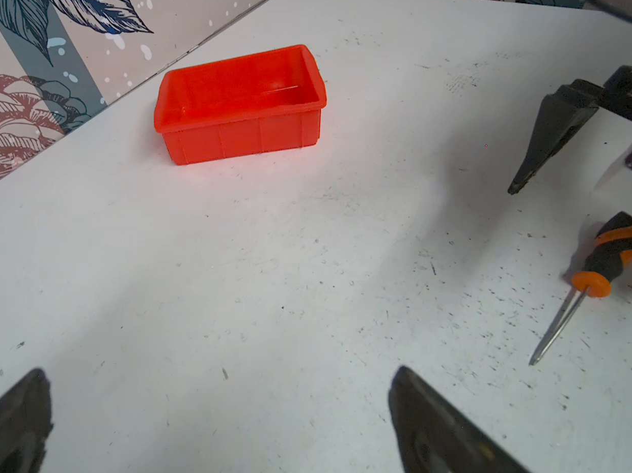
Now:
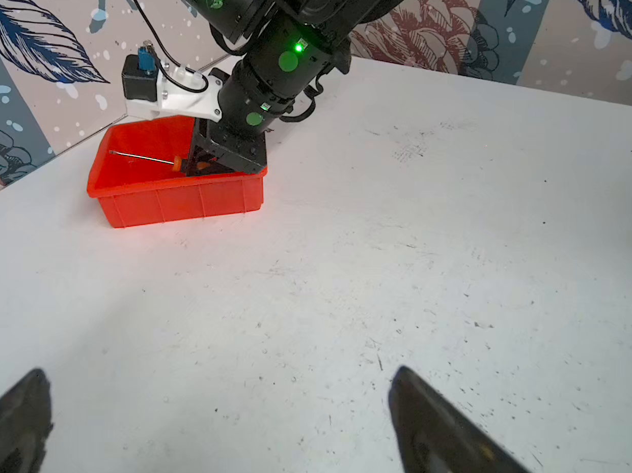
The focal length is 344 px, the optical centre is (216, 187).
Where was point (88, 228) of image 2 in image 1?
[150, 166]
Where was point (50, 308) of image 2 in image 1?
[124, 233]
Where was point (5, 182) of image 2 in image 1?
[65, 131]
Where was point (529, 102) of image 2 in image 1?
[596, 25]
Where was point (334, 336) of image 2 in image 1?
[388, 248]
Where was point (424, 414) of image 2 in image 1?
on the gripper
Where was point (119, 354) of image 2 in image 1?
[191, 267]
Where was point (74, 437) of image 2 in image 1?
[161, 328]
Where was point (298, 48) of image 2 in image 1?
moved
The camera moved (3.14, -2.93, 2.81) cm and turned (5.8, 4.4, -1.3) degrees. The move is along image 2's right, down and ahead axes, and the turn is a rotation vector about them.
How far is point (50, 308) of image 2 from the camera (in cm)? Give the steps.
Same point in image 1: (124, 233)
Lens distortion: small, but non-square pixels can throw off triangulation
Estimated depth ≈ 33.6 cm
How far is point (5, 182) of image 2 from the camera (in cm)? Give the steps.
Same point in image 1: (65, 131)
Lens distortion: small
Corrected for the turn = (65, 131) rotated by (-5.8, -4.4, 1.3) degrees = (35, 161)
Shift in x = 35 - 5 = 30 px
Pixels from centre = 35 - 216 = -181 px
Depth = (focal length × move right - pixels from centre × move ahead) / shift = (344 × 3.14 - (-181) × 2.81) / 30 = (1080.16 - (-508.61)) / 30 = 1588.77 / 30 = 53.0 cm
